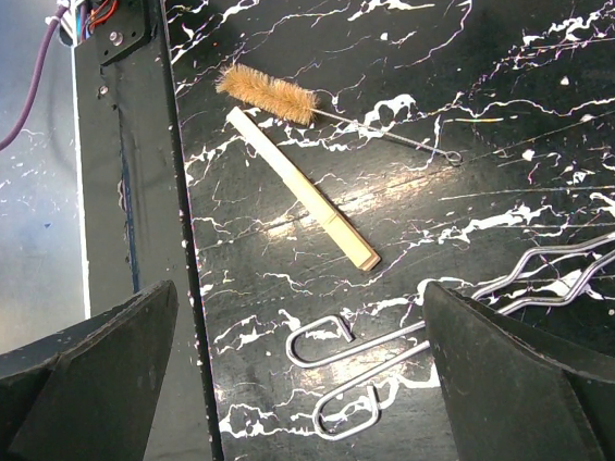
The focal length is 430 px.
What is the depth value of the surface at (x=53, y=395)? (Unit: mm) 76mm
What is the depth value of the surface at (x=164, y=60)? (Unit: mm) 415mm
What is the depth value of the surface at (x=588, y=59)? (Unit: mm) 253mm
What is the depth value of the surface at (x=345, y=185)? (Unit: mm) 308mm
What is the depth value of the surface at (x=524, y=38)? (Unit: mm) 271mm
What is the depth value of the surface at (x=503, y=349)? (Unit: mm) 90mm
